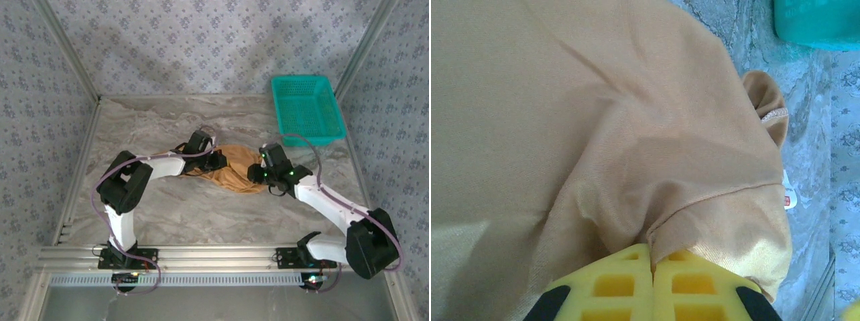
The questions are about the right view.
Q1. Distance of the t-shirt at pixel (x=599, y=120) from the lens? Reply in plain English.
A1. Roughly 12.1cm from the viewpoint.

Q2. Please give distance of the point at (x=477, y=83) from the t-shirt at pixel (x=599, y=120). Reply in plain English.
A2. My estimate is 4.9cm.

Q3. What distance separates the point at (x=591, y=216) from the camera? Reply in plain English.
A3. Around 10.6cm.

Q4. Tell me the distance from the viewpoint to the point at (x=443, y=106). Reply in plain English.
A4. 8.6cm or so.

